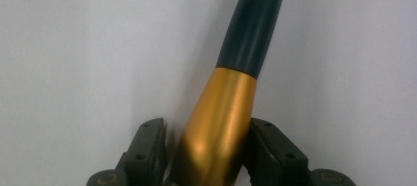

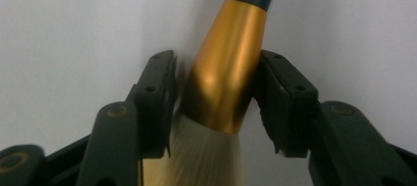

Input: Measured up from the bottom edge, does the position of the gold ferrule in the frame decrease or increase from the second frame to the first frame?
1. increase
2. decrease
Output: 2
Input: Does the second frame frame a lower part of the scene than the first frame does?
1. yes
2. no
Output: 1
